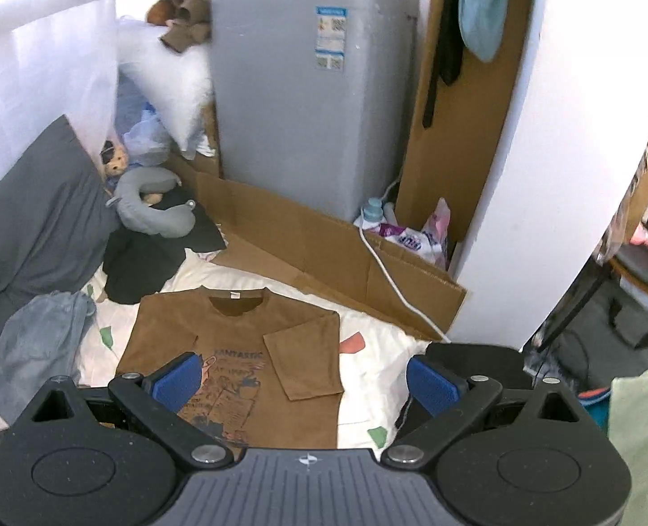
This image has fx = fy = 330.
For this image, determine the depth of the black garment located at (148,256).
34.6 in

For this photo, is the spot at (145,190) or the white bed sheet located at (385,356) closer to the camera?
the white bed sheet located at (385,356)

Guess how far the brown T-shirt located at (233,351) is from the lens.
30.7 in

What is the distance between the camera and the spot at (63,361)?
25.5 in

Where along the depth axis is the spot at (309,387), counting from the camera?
28.5 in

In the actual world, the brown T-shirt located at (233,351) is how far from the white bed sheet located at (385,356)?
14.9 in

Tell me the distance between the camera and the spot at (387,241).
31.4 in

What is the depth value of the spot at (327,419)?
26.4 in

